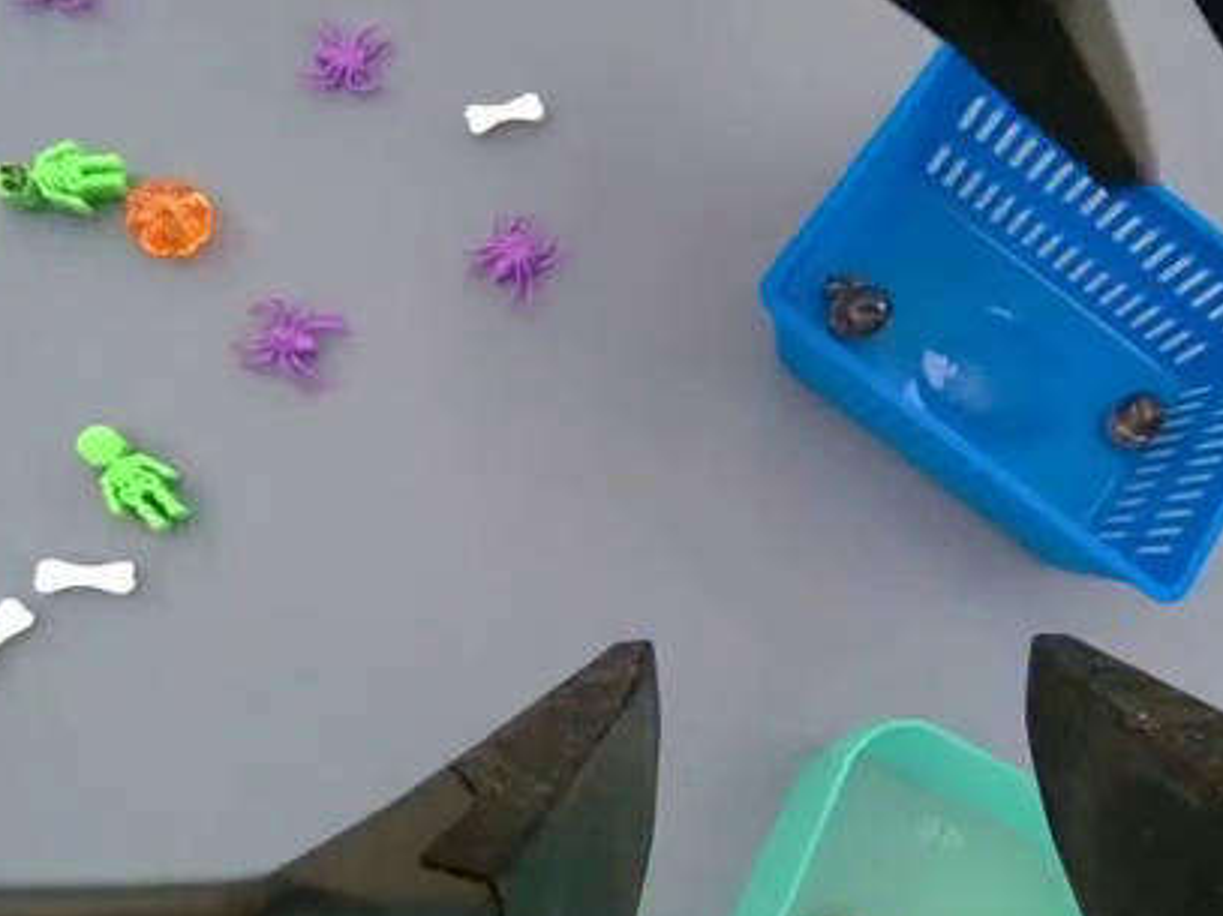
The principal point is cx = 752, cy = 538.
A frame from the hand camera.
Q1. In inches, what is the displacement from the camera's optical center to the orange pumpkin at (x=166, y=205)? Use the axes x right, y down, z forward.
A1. (-7.0, -4.0, 11.7)

